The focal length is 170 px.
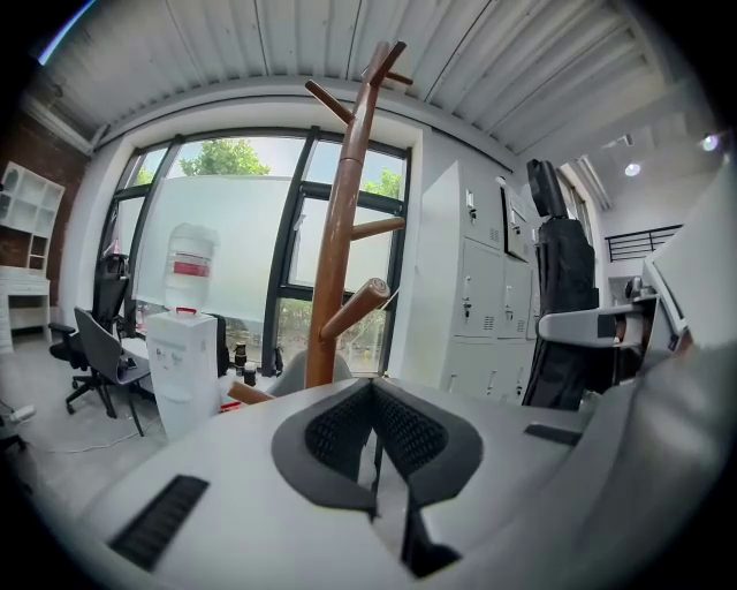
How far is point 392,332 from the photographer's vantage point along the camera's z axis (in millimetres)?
1360

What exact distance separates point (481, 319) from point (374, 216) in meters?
1.106

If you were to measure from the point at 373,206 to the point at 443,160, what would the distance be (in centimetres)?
73.2

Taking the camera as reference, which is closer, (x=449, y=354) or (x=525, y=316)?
(x=449, y=354)

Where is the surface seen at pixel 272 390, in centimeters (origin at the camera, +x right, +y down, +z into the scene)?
(-41.3, 40.7, 63.3)

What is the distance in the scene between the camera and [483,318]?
28.77 inches

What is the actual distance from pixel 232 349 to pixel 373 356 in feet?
3.787

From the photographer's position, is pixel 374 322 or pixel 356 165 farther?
pixel 374 322

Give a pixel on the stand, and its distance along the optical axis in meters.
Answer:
[342,255], 0.177 meters

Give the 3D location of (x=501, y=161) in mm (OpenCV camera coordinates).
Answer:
(1397, -1408, 1300)

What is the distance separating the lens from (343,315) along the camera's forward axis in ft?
0.433

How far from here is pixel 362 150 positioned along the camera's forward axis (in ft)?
0.591

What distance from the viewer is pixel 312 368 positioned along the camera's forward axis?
168 millimetres

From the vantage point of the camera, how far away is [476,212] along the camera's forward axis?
727mm

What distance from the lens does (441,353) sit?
722 millimetres

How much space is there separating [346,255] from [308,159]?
156.2cm

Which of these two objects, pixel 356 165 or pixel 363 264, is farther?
pixel 363 264

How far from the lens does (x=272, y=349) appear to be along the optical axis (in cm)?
116.5
